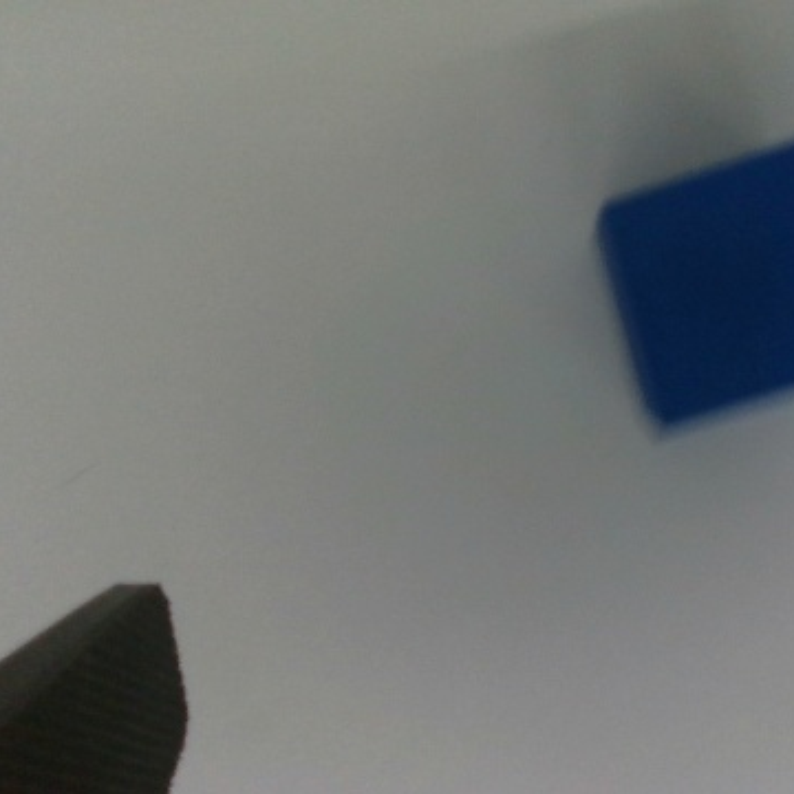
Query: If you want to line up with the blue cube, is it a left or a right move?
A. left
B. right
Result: B
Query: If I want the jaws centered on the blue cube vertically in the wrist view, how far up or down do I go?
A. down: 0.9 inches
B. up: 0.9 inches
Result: B
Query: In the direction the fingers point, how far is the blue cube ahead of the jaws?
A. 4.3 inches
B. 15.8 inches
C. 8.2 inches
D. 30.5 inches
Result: A
